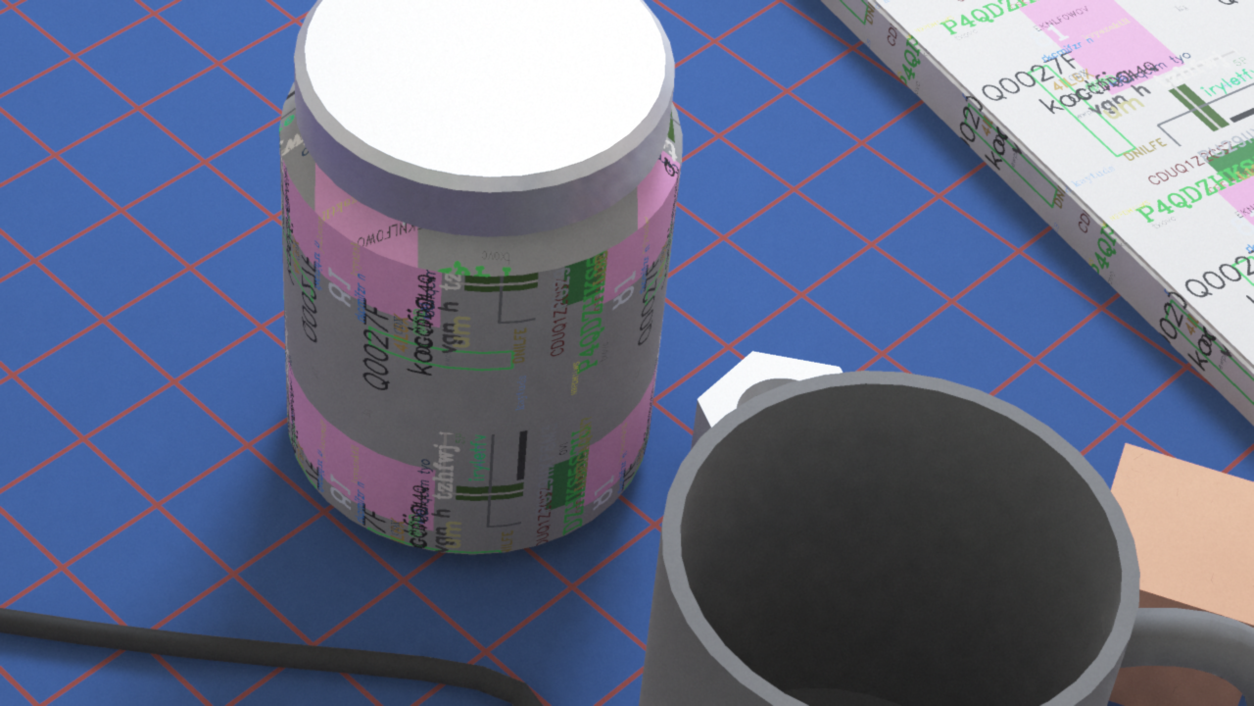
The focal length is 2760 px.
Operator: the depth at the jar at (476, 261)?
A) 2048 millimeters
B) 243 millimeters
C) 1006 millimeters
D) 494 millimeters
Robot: D) 494 millimeters
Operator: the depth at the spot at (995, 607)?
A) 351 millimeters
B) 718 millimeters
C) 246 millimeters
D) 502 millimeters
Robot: D) 502 millimeters
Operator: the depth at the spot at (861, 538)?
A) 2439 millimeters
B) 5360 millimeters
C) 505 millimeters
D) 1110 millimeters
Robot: C) 505 millimeters
